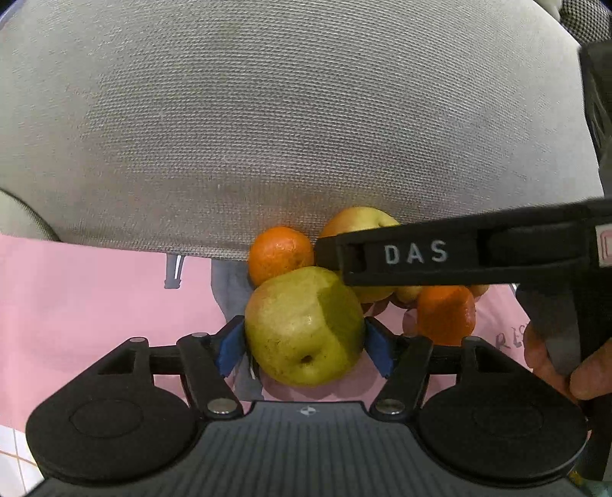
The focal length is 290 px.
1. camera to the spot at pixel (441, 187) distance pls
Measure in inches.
7.7 inches.
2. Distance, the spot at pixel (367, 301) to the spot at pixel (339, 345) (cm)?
5.6 centimeters.
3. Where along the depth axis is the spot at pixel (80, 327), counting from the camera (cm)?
13.1 centimeters.
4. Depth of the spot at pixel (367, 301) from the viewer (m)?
0.166 meters.
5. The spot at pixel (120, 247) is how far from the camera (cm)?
18.6 centimeters.
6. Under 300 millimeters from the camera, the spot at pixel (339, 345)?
Yes.
